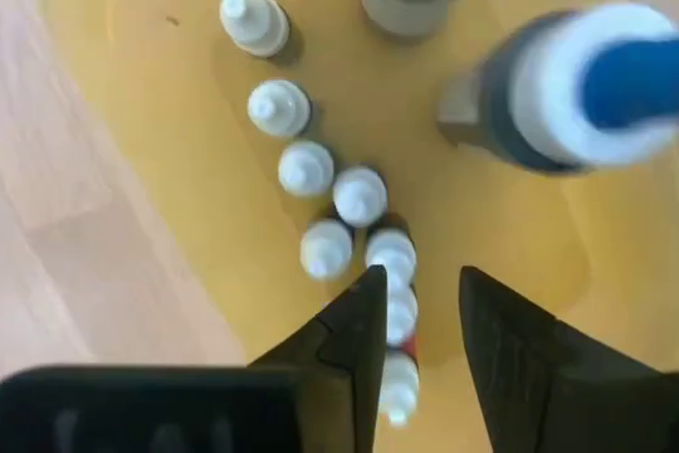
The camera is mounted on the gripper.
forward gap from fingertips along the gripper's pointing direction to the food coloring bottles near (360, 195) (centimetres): 3.2
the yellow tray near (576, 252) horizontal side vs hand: right
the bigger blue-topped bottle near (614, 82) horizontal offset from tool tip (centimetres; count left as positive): -2.5
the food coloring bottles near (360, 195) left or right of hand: left
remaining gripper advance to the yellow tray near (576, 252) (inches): 2.8
